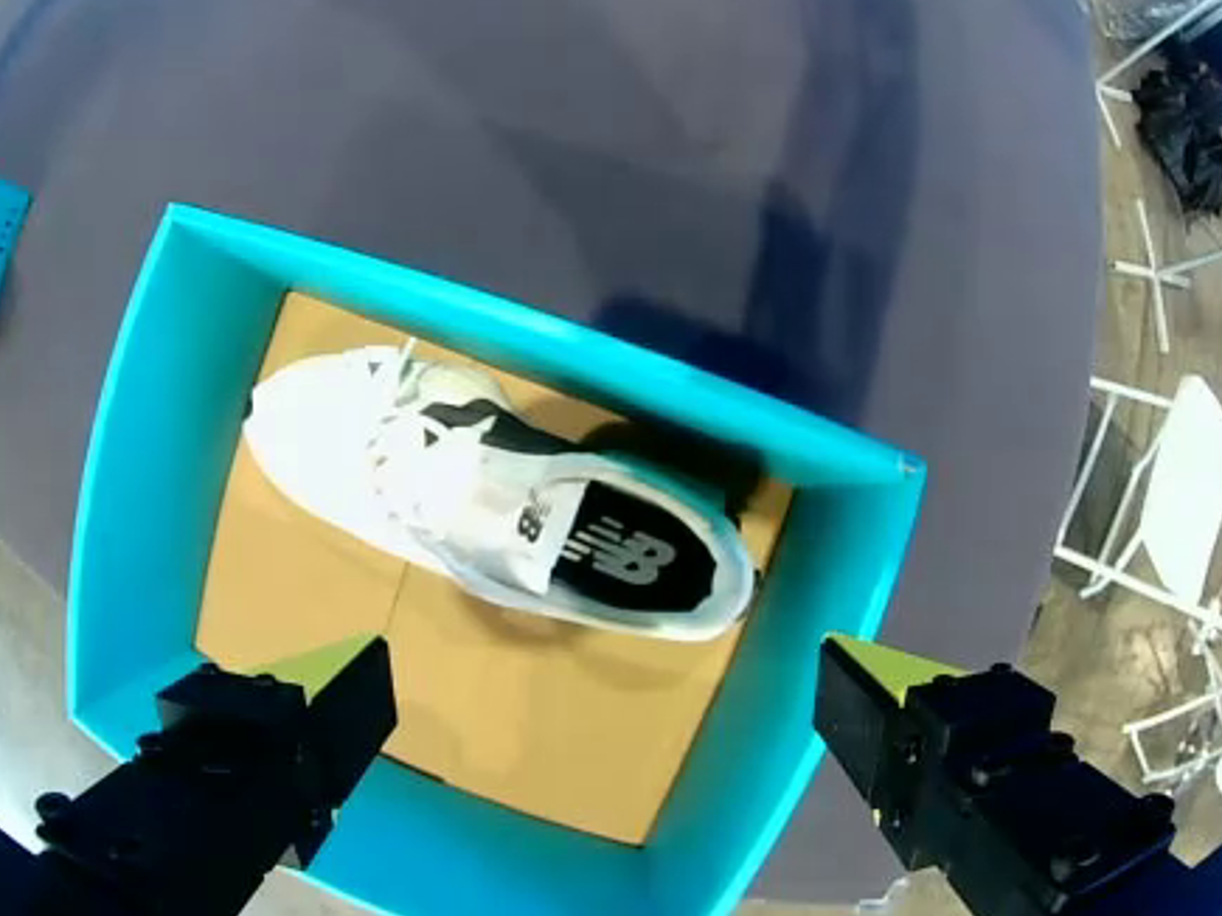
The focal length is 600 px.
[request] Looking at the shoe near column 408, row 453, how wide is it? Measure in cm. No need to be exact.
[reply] 8 cm
